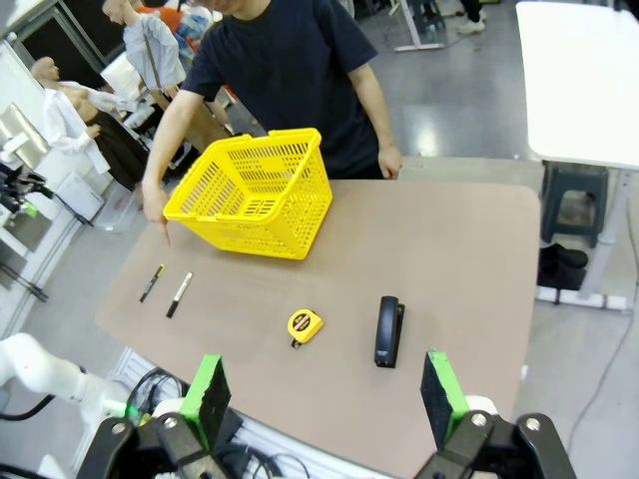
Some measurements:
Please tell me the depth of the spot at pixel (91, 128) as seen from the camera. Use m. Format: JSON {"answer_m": 1.88}
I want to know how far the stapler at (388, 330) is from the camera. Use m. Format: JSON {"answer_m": 0.57}
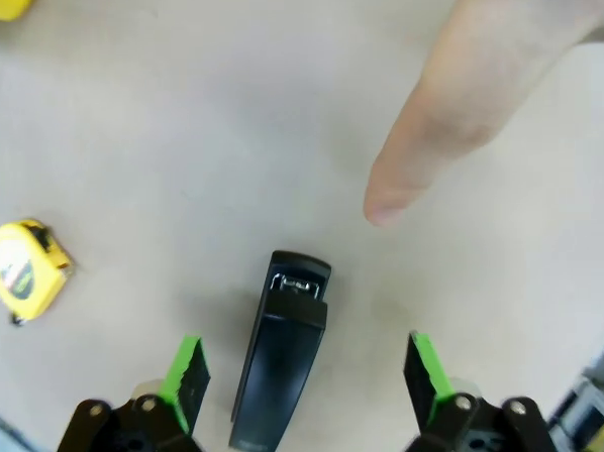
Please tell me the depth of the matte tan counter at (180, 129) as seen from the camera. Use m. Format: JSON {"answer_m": 0.18}
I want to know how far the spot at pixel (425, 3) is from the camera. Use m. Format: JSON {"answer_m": 0.16}
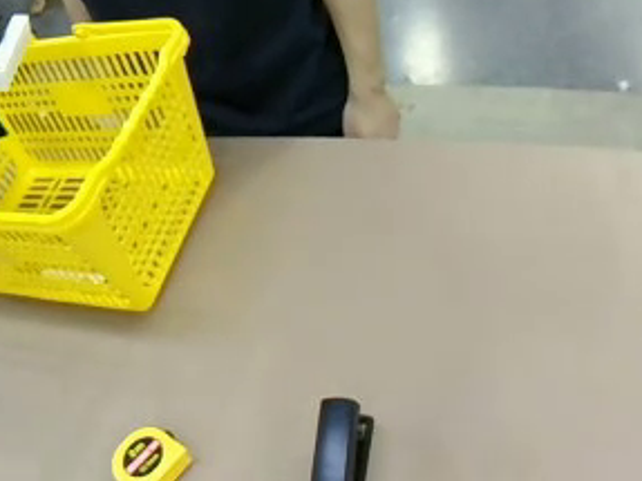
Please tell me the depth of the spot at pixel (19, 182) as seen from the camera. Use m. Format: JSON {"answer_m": 0.96}
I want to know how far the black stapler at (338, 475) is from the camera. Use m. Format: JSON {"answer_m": 0.58}
